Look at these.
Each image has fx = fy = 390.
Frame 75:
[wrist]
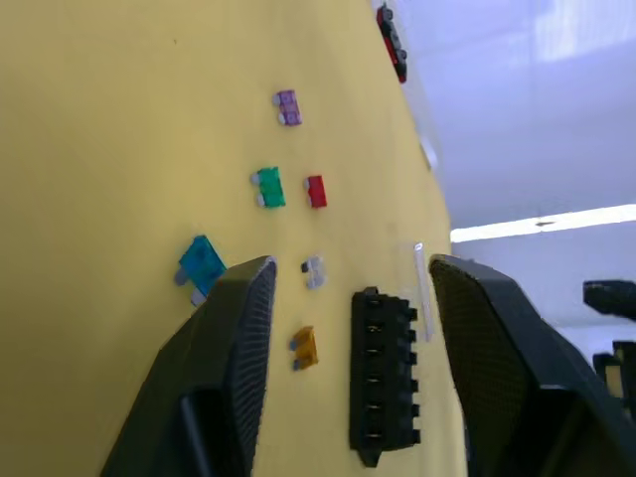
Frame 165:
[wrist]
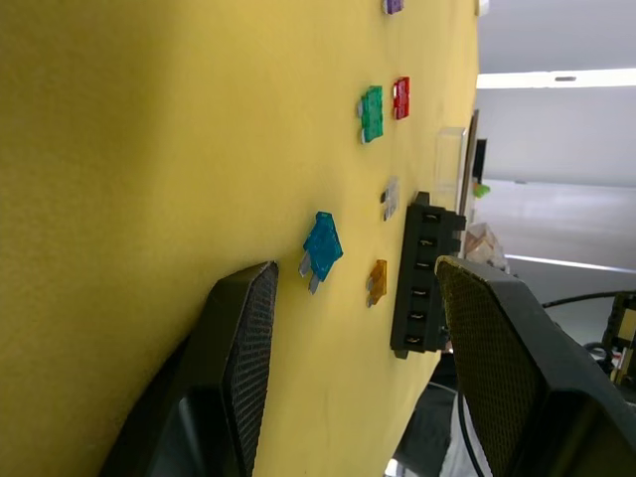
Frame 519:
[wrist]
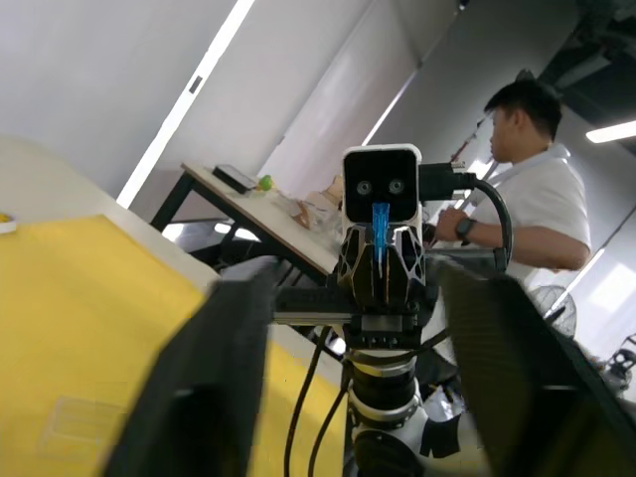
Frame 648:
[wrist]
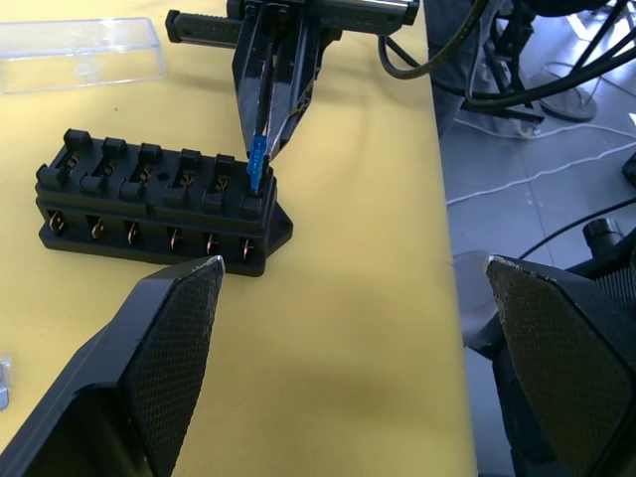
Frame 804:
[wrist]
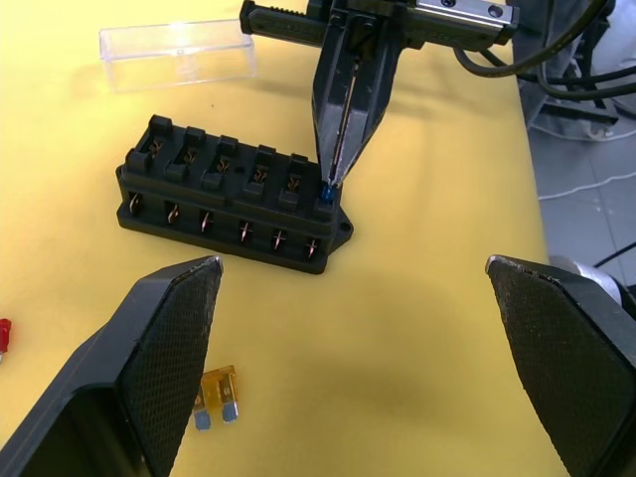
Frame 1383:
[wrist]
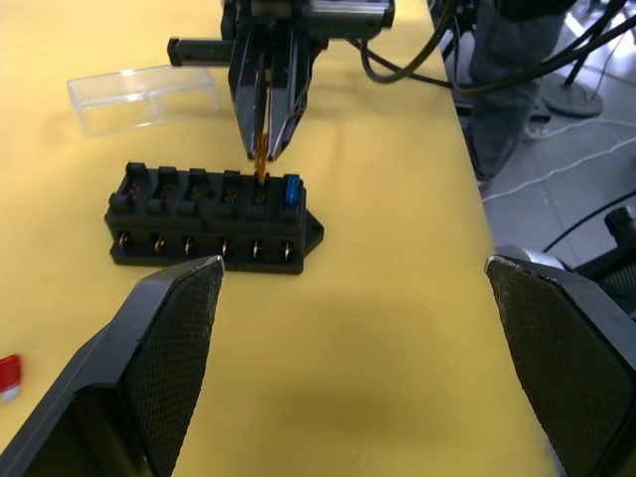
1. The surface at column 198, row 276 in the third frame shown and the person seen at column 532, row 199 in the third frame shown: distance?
937 millimeters
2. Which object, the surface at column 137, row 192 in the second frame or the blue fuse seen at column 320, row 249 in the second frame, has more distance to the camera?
the blue fuse seen at column 320, row 249 in the second frame
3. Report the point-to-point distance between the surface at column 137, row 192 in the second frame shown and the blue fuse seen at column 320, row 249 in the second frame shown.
65 millimeters
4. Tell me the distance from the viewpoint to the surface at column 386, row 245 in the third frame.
179 millimeters
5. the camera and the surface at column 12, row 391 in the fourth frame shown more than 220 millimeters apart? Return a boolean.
false
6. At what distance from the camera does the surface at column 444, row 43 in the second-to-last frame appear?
168 millimeters
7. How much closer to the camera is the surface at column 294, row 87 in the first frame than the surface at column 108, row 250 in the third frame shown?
361 millimeters
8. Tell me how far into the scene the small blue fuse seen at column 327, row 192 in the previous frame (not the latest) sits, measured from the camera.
157 millimeters
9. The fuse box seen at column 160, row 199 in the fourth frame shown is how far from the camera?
151 millimeters
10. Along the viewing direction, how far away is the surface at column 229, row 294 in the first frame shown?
72 millimeters
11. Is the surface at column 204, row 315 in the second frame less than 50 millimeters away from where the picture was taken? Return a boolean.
false
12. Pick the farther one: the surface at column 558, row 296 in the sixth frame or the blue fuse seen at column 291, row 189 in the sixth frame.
the blue fuse seen at column 291, row 189 in the sixth frame
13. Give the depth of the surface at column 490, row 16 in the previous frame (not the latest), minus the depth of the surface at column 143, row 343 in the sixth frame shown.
95 millimeters
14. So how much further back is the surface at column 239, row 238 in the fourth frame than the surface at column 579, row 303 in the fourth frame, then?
87 millimeters
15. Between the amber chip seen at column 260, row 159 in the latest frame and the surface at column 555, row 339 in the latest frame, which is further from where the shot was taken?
the amber chip seen at column 260, row 159 in the latest frame
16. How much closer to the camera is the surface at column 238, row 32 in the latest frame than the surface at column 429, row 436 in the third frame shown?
164 millimeters
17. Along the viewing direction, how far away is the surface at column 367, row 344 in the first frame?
245 millimeters
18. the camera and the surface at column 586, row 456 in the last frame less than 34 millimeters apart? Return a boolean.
false
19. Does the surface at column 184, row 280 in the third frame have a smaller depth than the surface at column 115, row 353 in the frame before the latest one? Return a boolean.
false
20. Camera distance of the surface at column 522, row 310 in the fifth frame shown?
87 millimeters
